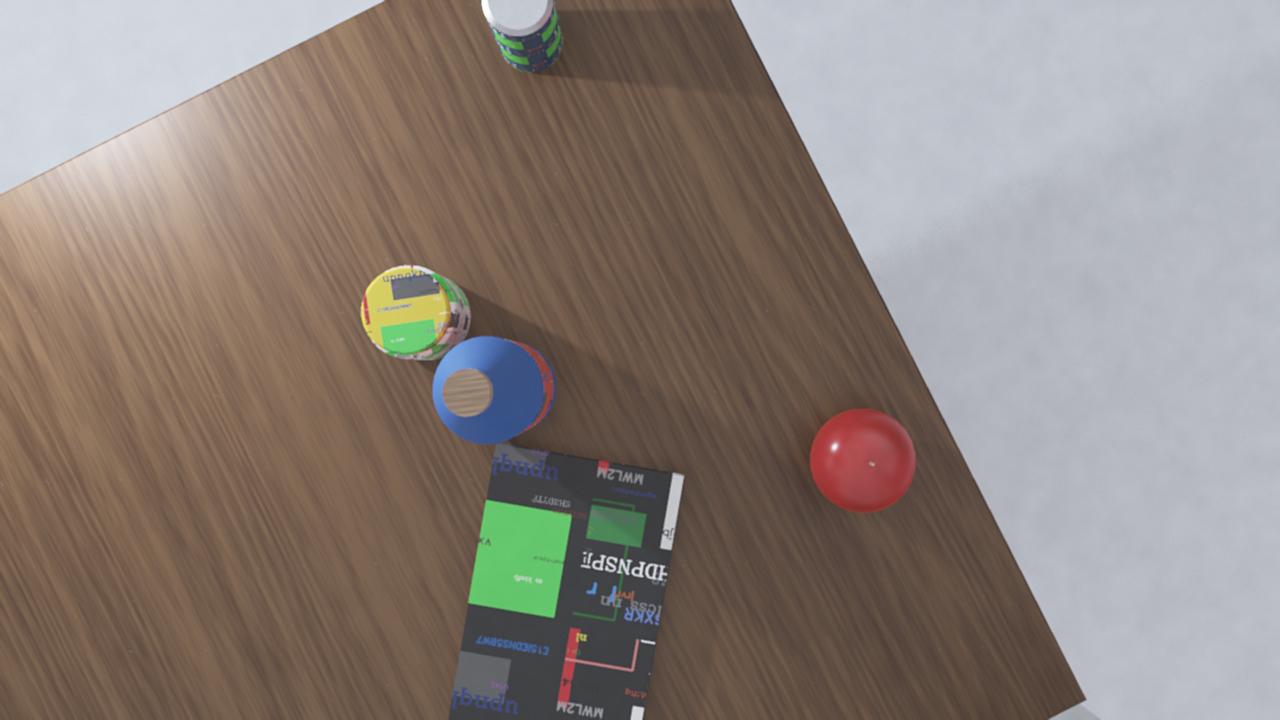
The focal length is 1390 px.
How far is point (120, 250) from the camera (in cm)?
116.4
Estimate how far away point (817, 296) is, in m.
1.163
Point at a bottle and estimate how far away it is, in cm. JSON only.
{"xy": [493, 389], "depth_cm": 88.7}
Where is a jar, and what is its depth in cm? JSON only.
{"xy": [415, 313], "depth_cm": 104.5}
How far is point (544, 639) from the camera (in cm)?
114.1
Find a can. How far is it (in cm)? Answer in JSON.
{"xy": [525, 32], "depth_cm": 103.3}
